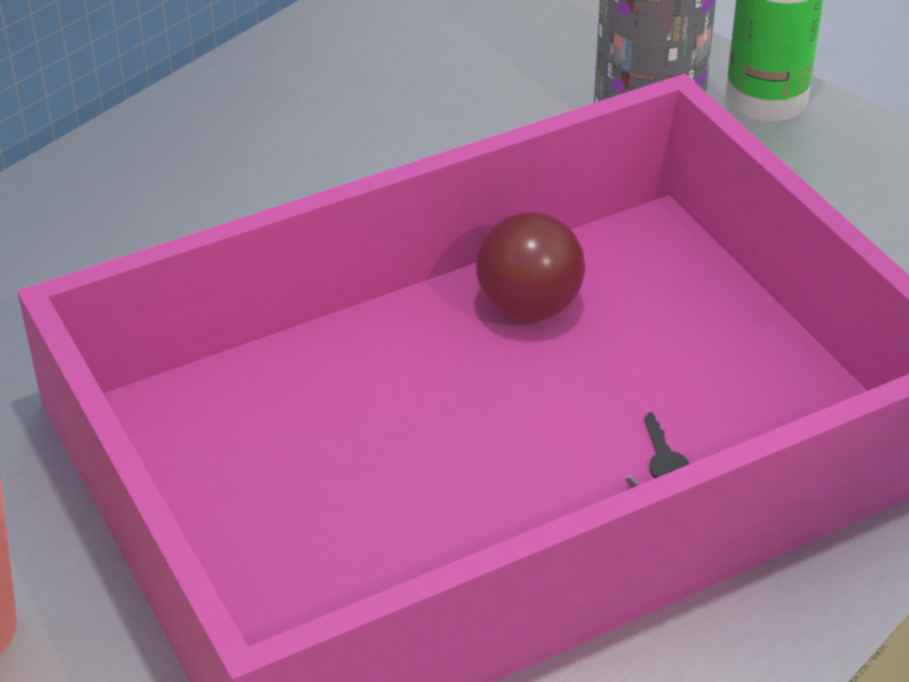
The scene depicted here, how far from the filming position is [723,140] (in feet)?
3.194

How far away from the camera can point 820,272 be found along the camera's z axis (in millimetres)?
931

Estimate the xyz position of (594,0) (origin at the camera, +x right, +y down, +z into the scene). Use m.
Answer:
(0.091, -0.223, 1.204)

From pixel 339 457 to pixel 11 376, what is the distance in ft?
0.596

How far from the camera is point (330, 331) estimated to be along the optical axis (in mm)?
963

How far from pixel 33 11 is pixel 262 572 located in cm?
50.1

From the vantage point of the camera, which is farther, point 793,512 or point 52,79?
point 52,79

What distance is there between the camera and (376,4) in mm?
1201

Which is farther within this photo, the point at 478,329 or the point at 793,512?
the point at 478,329

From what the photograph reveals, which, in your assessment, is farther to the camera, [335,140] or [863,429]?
[335,140]

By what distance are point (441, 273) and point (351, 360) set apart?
81 mm

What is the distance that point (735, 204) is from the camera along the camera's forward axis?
3.230 ft

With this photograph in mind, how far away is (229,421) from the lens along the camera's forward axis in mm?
914

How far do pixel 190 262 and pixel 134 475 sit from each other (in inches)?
5.94

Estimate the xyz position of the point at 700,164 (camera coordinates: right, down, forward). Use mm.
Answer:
(134, -96, 1003)

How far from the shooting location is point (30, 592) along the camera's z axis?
838 mm

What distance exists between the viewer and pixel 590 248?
101.2 centimetres
